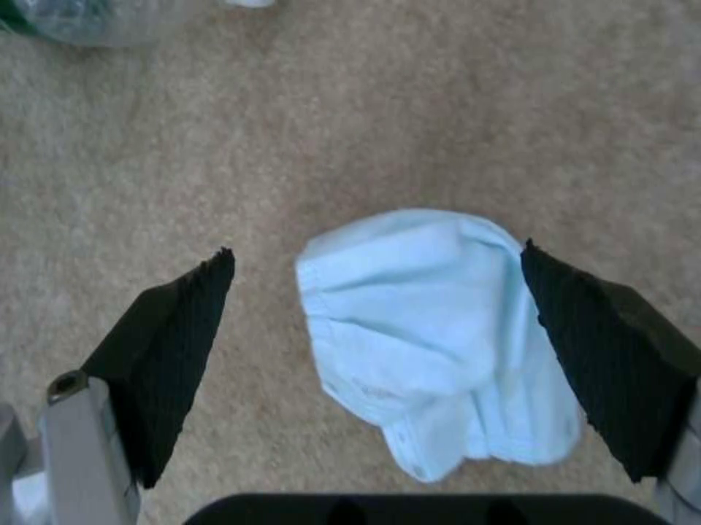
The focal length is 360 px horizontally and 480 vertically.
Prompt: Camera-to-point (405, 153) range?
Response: 16.5 centimetres

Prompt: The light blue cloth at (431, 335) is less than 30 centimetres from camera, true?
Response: Yes

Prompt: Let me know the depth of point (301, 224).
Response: 17.7 centimetres

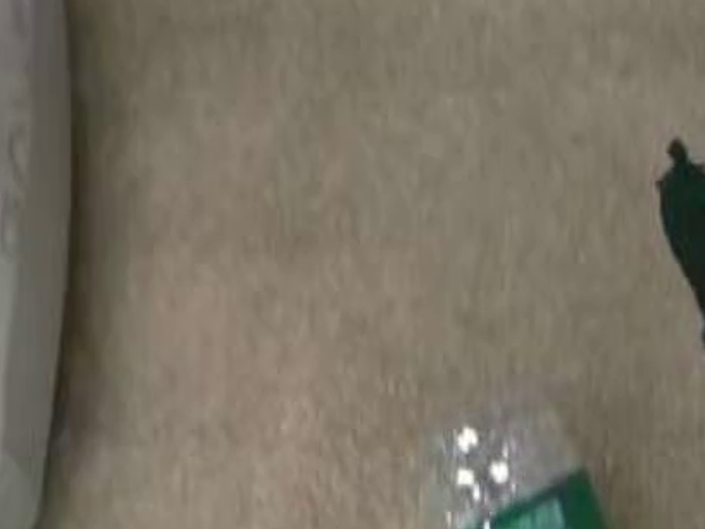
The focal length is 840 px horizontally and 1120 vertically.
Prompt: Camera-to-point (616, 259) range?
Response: 34.3 centimetres

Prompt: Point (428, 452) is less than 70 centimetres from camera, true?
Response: Yes

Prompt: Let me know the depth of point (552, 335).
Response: 34.6 centimetres

